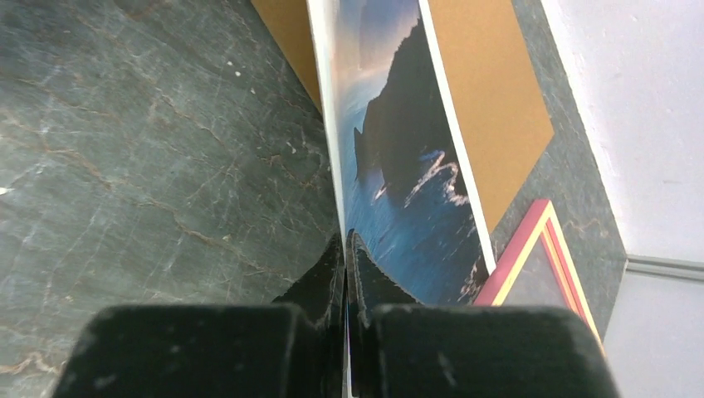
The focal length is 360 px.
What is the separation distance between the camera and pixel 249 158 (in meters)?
0.23

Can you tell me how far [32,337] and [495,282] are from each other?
381 millimetres

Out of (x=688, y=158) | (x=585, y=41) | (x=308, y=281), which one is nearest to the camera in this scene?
(x=308, y=281)

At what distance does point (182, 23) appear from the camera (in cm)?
20.5

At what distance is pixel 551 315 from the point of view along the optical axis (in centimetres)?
3.3

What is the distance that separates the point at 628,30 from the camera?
460mm

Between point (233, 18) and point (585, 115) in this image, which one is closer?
point (233, 18)

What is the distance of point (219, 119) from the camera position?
219 mm

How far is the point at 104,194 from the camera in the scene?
0.18 meters

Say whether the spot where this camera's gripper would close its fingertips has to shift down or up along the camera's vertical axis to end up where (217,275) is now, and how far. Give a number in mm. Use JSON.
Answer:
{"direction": "down", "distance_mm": 30}

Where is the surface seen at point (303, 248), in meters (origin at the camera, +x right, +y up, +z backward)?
(-0.033, -0.034, -0.257)

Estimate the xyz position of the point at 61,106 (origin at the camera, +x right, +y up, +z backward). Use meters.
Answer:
(-0.141, 0.046, -0.173)

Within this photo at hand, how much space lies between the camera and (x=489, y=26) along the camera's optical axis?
1.274ft

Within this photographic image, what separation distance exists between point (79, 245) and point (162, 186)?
0.05 meters

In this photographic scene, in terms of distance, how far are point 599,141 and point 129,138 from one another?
26.11 inches

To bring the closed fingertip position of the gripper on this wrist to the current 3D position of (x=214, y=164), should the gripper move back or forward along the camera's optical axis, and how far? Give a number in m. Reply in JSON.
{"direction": "forward", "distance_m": 0.069}

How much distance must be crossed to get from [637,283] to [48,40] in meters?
0.92

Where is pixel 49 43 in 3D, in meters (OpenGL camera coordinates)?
(-0.144, 0.075, -0.170)

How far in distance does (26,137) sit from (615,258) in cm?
82.6

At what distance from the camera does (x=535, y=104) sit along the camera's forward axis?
17.80 inches

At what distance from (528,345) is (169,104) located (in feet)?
0.72

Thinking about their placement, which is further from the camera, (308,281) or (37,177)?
(37,177)

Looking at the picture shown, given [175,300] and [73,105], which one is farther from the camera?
[175,300]

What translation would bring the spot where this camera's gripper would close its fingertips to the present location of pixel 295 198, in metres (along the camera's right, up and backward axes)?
(-0.036, 0.018, -0.103)

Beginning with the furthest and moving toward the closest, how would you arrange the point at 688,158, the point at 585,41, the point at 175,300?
the point at 688,158 → the point at 585,41 → the point at 175,300

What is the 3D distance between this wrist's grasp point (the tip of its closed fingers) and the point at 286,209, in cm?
10.8

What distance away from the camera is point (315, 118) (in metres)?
0.26
